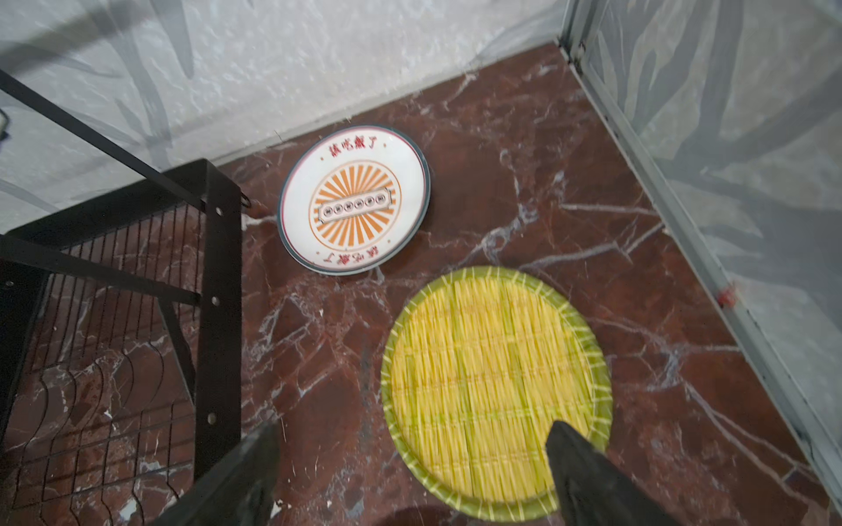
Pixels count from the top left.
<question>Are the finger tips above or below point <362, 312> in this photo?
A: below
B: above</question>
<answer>A: below</answer>
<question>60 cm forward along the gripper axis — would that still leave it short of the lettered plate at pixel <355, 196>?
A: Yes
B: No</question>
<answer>B: No</answer>
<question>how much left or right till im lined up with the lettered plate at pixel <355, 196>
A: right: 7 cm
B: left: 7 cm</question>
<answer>B: left: 7 cm</answer>
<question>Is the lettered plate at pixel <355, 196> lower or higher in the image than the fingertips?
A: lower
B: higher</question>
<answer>B: higher</answer>
